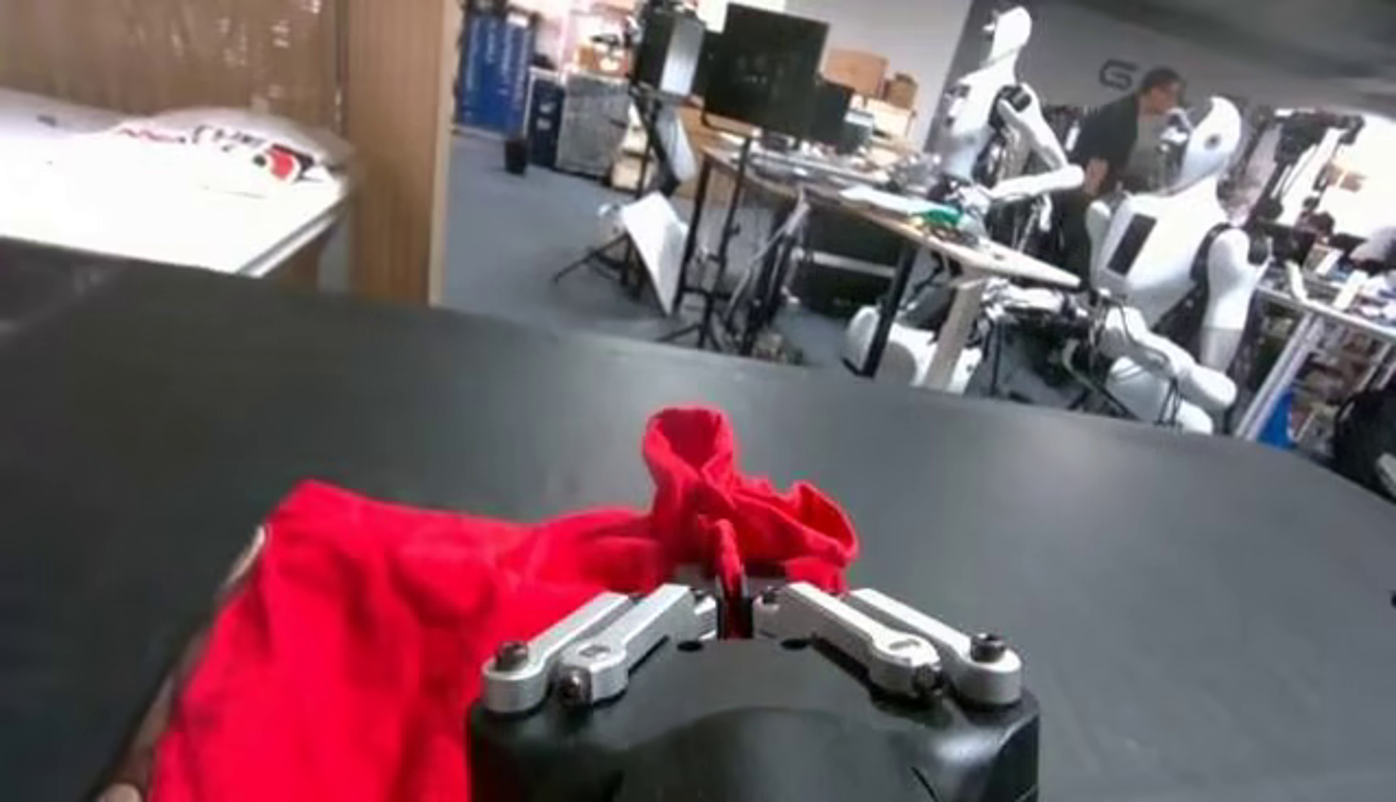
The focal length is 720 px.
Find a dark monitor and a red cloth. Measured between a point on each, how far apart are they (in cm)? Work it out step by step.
Dark monitor: pixel (764, 73), depth ≈ 213.5 cm
Red cloth: pixel (389, 591), depth ≈ 28.1 cm
Offset in the image plane ≈ 110.7 cm
Depth offset = 213.5 - 28.1 = 185.4 cm
Distance = sqrt(offset in the image plane^2 + depth offset^2) = sqrt(110.7^2 + 185.4^2) = 215.9 cm
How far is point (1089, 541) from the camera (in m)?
0.51
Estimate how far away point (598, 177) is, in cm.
620.4
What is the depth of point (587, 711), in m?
0.15
